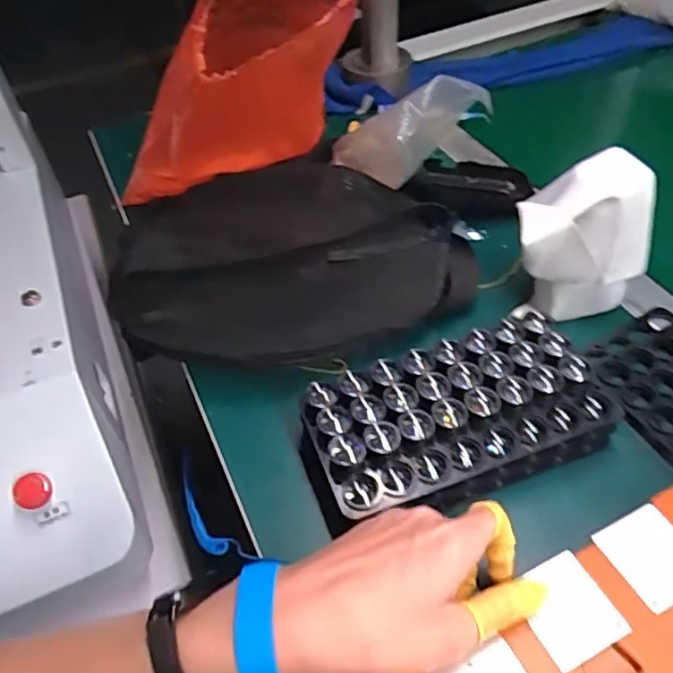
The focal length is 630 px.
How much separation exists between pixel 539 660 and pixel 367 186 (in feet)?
1.344

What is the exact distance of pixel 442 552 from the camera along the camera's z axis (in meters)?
0.311

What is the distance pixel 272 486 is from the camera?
1.491ft

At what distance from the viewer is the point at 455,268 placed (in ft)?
1.757

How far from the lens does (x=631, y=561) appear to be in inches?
13.55

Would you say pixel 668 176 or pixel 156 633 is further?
pixel 668 176

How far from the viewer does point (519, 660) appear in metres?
0.316

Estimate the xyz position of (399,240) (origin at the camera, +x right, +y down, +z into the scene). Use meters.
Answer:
(0.054, -0.082, 0.537)

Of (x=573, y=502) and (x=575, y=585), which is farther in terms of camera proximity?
(x=573, y=502)

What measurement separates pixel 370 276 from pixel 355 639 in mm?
304

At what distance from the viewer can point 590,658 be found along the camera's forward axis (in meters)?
0.315

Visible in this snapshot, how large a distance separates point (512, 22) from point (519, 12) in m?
0.034

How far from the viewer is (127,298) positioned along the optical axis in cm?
52.9

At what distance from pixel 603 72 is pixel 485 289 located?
457mm

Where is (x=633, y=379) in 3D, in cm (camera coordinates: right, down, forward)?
(21.6, 3.1, 45.6)

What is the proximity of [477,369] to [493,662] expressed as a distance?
0.586 feet

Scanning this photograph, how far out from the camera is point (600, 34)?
0.825 m

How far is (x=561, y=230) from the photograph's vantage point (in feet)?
1.456

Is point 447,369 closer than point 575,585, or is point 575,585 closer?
point 575,585

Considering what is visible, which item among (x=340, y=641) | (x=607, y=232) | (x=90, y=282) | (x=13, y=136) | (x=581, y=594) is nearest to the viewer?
(x=340, y=641)

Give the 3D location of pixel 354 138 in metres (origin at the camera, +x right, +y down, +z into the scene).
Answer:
(0.018, -0.193, 0.611)

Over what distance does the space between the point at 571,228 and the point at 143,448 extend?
0.539 metres

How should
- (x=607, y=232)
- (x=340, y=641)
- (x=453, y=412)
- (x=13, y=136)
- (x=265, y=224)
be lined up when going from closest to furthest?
(x=340, y=641) → (x=453, y=412) → (x=607, y=232) → (x=265, y=224) → (x=13, y=136)
